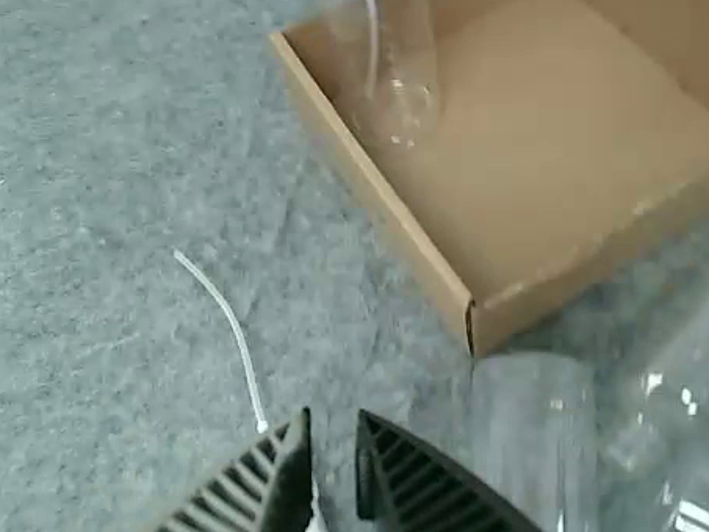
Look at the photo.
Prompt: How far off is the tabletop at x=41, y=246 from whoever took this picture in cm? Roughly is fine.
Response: 34 cm

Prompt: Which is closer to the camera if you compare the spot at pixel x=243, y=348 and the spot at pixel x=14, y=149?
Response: The spot at pixel x=243, y=348

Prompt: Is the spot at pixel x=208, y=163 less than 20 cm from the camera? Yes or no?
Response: No

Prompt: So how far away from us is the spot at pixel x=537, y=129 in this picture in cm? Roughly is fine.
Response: 32 cm

